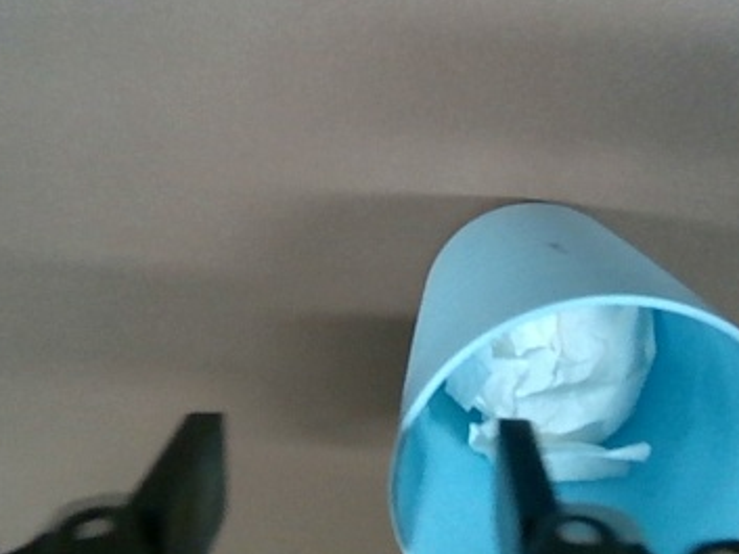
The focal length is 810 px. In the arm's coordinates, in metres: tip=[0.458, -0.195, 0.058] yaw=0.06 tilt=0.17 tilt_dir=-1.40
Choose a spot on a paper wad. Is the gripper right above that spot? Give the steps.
Paper wad: at (562, 381)
Where the gripper would land: (367, 341)
Error right in the image: about 0.047 m
Error up in the image: about 0.006 m, after correcting for the viewing angle (in raw pixels, the point is below the landing spot)
Image right, in the arm's axes = (cos(yaw), sin(yaw)) = (cos(0.06), sin(0.06)) = (0.998, 0.060)
Image up, in the arm's axes = (-sin(yaw), cos(yaw)) = (-0.060, 0.998)
Move = error right * image right + error up * image up = 0.047 * (0.998, 0.060) + 0.006 * (-0.060, 0.998) = (0.047, 0.009) m
Target = tip + move = (0.458, -0.195) + (0.047, 0.009) = (0.505, -0.186) m
Length of the move = sqrt(0.047^2 + 0.009^2) = 0.048 m
Lined up (within 0.02 m)? 0.048 >= 0.02, so no
